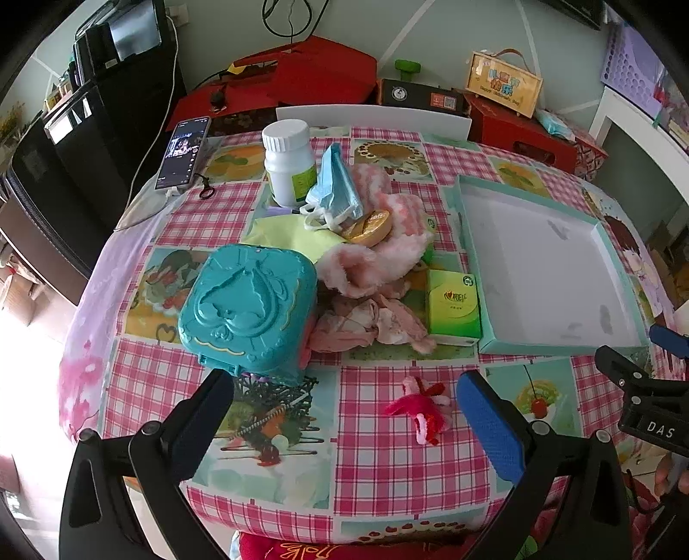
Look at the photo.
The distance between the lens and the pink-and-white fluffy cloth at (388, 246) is 8 inches.
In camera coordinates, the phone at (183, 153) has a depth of 13 inches.
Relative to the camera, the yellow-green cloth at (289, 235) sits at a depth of 10 inches.
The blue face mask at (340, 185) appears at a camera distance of 9 inches.
